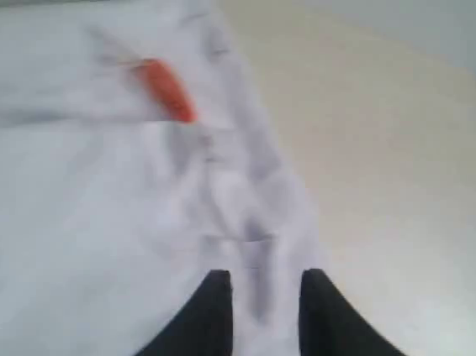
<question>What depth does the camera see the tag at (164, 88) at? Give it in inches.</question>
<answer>About 10.7 in</answer>
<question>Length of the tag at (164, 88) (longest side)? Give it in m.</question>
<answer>About 0.051 m</answer>
